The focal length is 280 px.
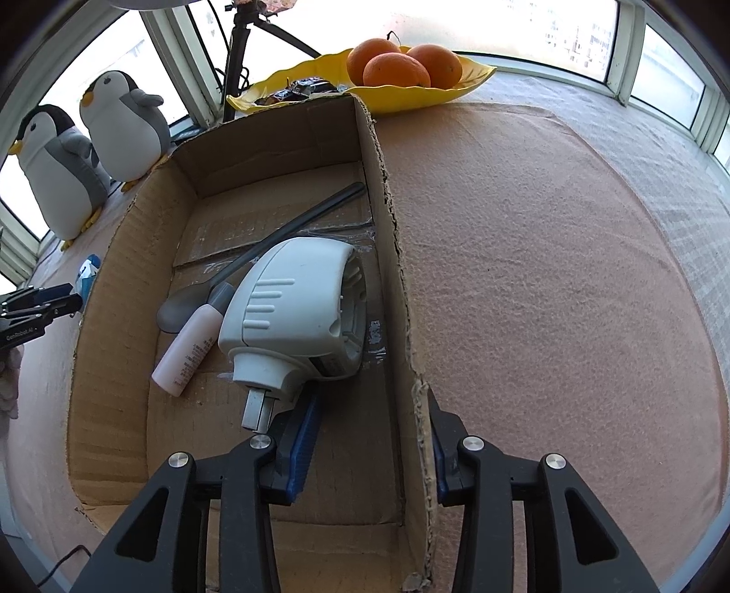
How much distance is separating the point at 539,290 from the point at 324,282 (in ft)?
0.408

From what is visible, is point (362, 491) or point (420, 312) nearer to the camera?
point (362, 491)

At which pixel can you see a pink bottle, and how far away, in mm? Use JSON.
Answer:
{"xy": [186, 346], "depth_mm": 131}

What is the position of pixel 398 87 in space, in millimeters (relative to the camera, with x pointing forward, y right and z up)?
(178, 29, 192)

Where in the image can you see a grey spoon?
[283, 236]

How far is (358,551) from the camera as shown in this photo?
0.312 ft

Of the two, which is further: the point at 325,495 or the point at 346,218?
the point at 346,218

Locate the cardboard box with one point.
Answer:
(118, 319)

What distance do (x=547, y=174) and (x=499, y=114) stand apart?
0.384 feet

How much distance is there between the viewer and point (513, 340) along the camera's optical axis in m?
0.132

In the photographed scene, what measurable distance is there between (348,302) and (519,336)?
9.0cm

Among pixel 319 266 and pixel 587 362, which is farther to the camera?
pixel 587 362

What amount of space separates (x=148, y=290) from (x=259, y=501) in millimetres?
169

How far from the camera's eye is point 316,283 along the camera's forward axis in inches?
3.68

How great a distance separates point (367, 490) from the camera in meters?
0.108

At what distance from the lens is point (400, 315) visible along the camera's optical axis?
0.091 meters

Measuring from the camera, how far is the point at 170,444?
0.124m

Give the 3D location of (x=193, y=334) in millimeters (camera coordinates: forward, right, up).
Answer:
(133, -93, -10)

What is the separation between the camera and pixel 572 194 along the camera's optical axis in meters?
0.169

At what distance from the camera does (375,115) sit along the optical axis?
0.732 ft
